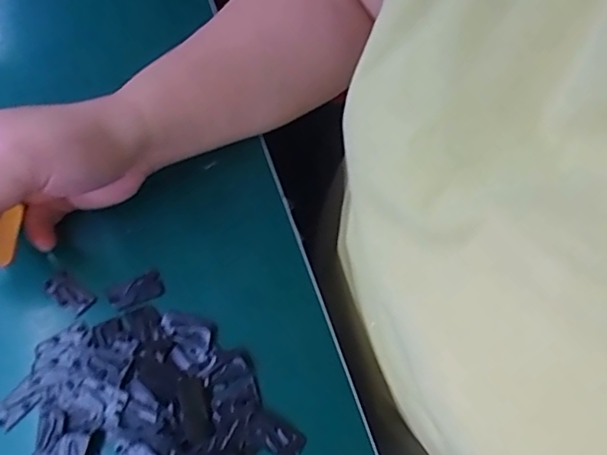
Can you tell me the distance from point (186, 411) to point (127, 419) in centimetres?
3.4

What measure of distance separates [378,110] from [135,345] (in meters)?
0.200

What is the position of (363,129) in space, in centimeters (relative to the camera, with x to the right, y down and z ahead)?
(3.2, -5.2, 29.1)

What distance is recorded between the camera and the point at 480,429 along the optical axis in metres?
0.226

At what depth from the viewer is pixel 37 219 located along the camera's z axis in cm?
34.2

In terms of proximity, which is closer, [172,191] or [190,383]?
[190,383]

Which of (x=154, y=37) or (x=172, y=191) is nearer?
(x=172, y=191)

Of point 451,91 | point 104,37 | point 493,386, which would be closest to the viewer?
point 493,386

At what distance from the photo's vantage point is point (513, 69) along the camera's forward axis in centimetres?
22.2

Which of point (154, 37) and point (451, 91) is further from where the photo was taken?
point (154, 37)

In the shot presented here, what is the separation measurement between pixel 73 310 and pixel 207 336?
0.089 metres

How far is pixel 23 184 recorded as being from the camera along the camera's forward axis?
0.293 m

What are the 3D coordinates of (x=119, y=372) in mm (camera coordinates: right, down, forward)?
(-109, 86, 329)

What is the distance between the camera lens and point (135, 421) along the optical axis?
31.9 cm

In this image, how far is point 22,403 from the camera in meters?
0.334

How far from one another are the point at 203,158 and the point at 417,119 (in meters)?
0.176

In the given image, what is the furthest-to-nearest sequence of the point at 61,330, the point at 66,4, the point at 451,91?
the point at 66,4
the point at 61,330
the point at 451,91

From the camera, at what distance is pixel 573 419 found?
0.622 feet

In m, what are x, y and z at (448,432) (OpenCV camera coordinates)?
(0.064, 0.090, 0.245)

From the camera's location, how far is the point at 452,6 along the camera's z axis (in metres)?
0.238

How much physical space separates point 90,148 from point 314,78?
156 millimetres

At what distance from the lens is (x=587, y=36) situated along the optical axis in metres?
0.197

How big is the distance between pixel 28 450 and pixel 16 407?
27mm
